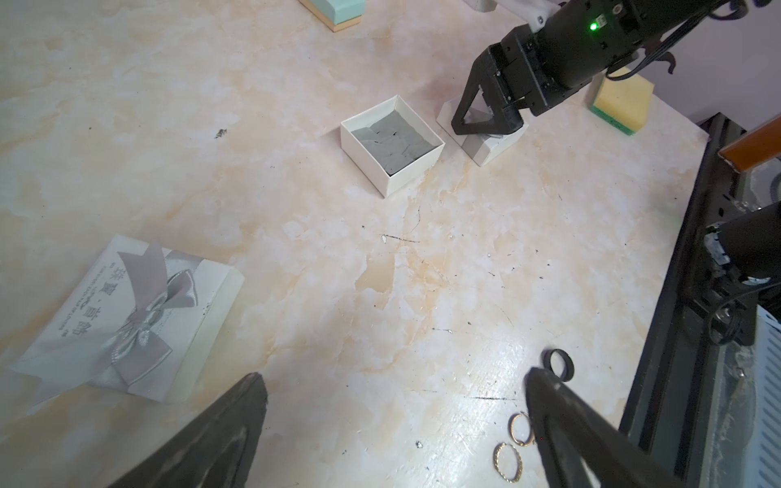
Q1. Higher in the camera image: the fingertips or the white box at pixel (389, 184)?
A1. the white box at pixel (389, 184)

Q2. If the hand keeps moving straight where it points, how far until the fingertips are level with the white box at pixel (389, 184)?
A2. around 17.6 centimeters

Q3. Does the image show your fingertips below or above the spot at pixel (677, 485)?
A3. above

